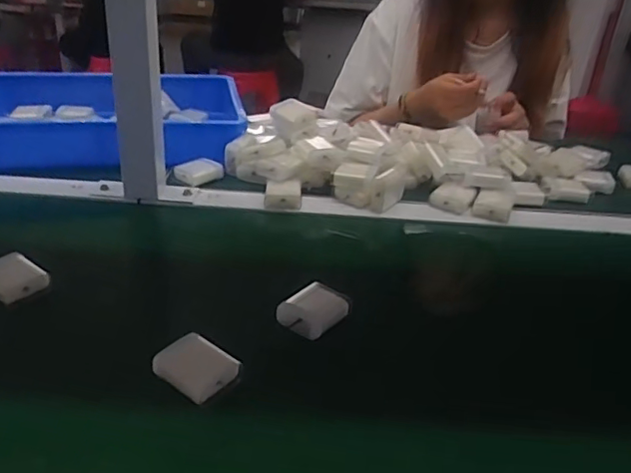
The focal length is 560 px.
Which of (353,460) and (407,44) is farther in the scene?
(353,460)

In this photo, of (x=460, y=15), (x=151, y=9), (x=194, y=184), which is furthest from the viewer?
(x=460, y=15)

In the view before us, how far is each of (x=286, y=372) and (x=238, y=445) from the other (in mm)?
167

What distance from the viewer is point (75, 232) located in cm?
62.6

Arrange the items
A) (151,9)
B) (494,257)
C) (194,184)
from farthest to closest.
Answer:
(494,257) > (194,184) > (151,9)

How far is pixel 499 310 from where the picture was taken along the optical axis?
1144 millimetres

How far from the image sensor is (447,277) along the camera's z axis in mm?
1140

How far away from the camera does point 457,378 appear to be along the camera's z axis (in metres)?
1.131

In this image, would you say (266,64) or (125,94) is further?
(266,64)

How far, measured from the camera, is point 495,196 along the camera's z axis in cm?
67.7

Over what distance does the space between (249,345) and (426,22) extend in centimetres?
61.9

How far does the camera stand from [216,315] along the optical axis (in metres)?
0.739

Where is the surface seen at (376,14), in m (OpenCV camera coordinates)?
(0.105, -0.382, 0.968)

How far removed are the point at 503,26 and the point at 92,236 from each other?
0.763 meters

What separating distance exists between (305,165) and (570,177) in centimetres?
35.7

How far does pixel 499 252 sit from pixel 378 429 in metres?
0.425

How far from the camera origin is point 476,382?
1148mm

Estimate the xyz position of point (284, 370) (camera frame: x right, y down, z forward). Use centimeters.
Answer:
(-6.4, 27.3, 113.8)

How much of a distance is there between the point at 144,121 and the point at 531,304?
88.3 centimetres

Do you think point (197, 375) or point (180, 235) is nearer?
point (197, 375)

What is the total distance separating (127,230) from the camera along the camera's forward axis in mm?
658

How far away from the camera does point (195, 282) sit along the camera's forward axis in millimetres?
720

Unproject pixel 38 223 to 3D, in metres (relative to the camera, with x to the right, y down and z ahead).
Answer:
(-0.301, -0.015, 0.598)
